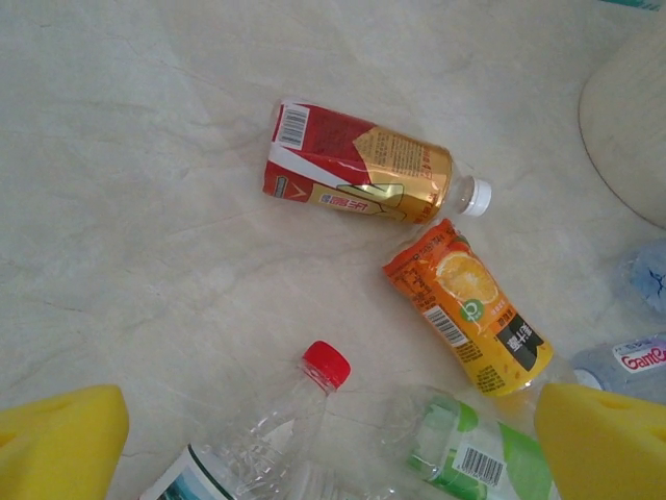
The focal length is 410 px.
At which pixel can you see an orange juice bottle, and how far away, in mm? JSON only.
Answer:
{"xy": [468, 318], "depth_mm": 281}

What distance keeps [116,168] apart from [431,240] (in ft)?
0.809

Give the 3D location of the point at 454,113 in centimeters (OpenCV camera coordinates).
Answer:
(12.7, -13.8, 40.5)

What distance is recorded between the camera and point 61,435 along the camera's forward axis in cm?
7.0

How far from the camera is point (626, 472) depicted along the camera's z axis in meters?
0.068

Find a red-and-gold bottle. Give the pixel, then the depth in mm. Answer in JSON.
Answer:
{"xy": [359, 172], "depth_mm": 291}

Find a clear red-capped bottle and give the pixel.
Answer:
[282, 427]

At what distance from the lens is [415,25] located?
1.414 ft

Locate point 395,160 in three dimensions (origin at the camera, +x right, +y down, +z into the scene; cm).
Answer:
(5.0, -6.6, 29.6)

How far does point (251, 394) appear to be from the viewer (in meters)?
0.289

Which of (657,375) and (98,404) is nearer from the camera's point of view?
(98,404)

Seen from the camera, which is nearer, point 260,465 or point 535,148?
point 260,465

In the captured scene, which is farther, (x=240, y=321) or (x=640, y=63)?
(x=640, y=63)

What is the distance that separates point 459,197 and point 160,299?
9.70 inches

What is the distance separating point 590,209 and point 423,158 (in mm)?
220

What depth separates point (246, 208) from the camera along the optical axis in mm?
329

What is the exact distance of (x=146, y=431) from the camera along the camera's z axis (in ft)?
0.880

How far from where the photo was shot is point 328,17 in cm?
40.9

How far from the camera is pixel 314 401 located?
28.1cm

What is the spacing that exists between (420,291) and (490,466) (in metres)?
0.118
